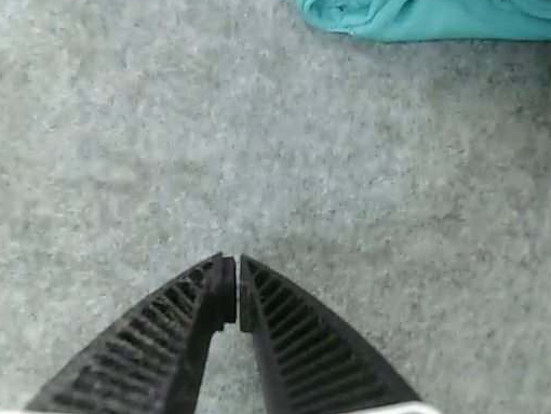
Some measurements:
From the surface at x=404, y=109 to the surface at x=534, y=161 it is 1.5 inches.
From where the picture was taken, the surface at x=204, y=304 is about 4.3 inches away.
Looking at the surface at x=404, y=109 and the surface at x=296, y=383, the one further back is the surface at x=404, y=109.
The distance from the surface at x=354, y=231 to the surface at x=204, y=304 is 1.9 inches.
The z-distance from the camera to the surface at x=516, y=88 is 5.6 inches.
From the viewpoint of this photo, the surface at x=534, y=161 is 5.6 inches away.
The surface at x=354, y=231 lies at roughly 5.4 inches from the camera.
The segment joining the surface at x=516, y=88 and the surface at x=296, y=383 has a length of 4.2 inches.
